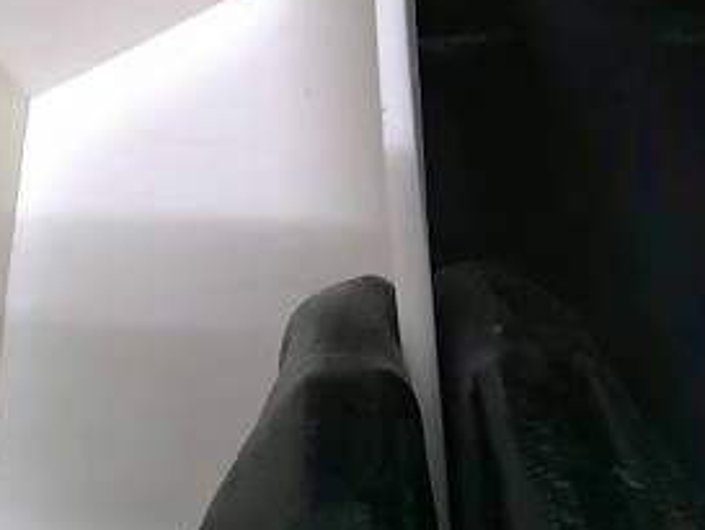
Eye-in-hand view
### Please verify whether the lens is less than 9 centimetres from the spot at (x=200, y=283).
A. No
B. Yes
A.

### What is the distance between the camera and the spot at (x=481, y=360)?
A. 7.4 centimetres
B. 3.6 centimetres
A.

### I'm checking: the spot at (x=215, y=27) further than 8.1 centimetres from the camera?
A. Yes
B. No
A.

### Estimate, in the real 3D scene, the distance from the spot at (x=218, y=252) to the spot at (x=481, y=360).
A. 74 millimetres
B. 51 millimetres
A.

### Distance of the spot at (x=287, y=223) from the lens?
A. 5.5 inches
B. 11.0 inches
A.

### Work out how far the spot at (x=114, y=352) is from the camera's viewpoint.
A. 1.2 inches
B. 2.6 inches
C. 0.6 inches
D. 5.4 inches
D.

